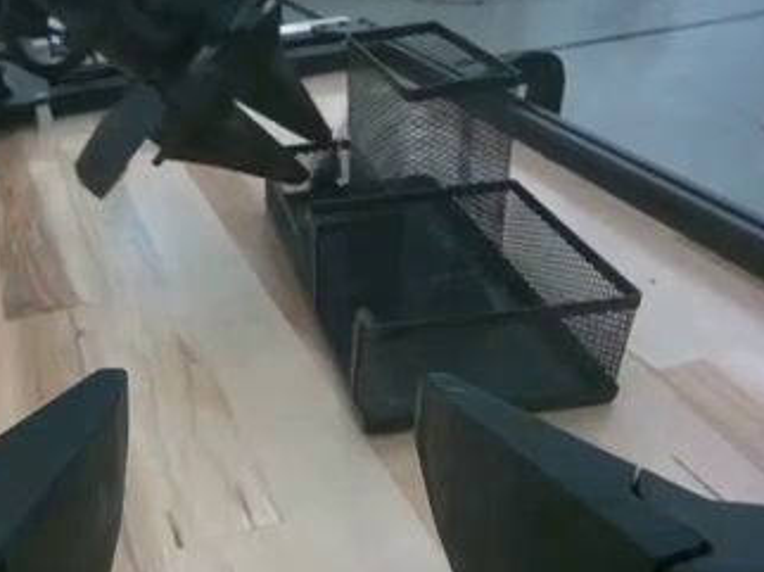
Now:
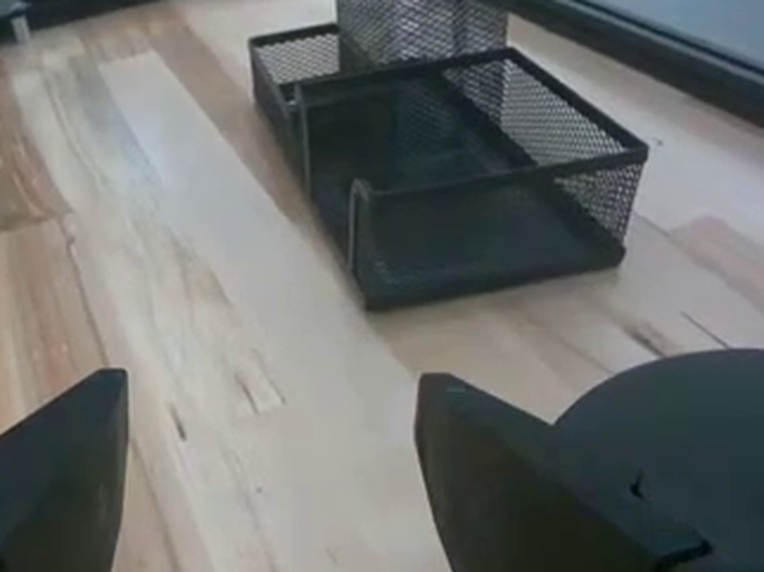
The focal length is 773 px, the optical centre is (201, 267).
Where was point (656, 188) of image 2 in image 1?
[648, 326]
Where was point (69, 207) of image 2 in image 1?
[80, 300]
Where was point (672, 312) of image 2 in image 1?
[663, 454]
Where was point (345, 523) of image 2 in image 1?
out of view
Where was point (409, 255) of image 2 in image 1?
[409, 377]
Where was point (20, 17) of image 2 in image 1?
[43, 106]
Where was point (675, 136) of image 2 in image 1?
[667, 275]
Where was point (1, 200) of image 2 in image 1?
[13, 286]
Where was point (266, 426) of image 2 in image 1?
[262, 541]
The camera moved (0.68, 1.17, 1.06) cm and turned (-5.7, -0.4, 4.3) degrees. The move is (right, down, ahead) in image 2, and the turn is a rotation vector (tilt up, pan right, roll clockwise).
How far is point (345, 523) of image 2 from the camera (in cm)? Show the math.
In image 1: out of view, so can't triangulate
Depth by eye ≈ 22.5 cm
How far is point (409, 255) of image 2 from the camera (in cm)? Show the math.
In image 1: (409, 377)
Lens distortion: small
Corrected for the turn = (409, 377) rotated by (5.7, 0.4, -4.3) degrees = (418, 284)
Disparity in y = 284 − 255 = 29 px
Pixels from centre = 284 − 267 = 17 px
Depth = (focal length × move down − pixels from centre × move ahead) / disparity = (773 × 1.17 − 17 × 1.06) / 29 = (904.41 − 18.02) / 29 = 886.39 / 29 = 30.6 cm
